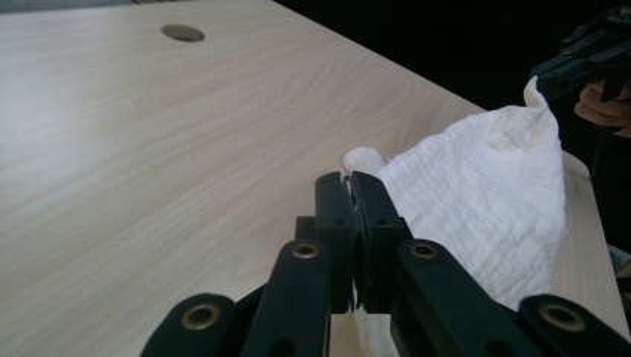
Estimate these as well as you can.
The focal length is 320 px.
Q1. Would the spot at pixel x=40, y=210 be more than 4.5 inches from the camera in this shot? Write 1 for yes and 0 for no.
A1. 1

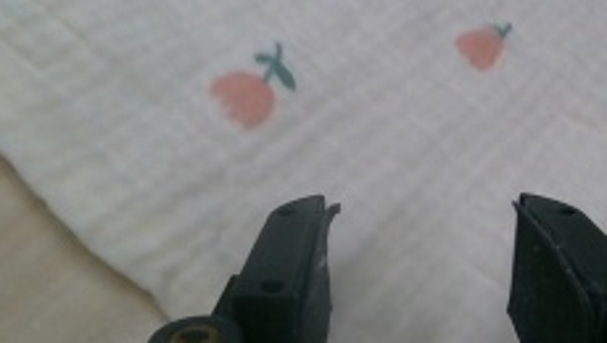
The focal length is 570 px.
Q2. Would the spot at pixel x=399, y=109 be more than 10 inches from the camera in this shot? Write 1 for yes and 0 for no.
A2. 0

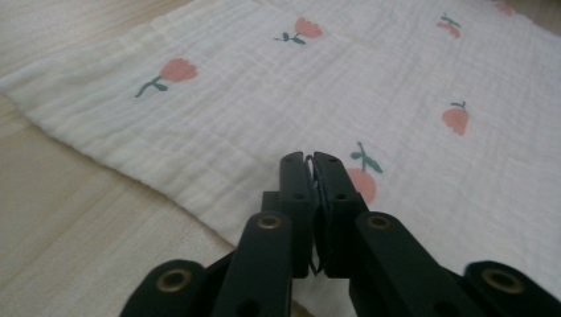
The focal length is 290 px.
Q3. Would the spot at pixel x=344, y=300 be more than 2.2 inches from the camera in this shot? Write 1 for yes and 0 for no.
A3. 1

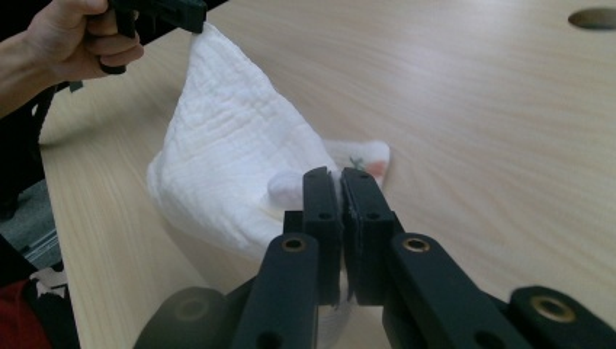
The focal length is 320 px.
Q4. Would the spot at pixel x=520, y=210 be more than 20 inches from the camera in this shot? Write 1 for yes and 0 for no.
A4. 0

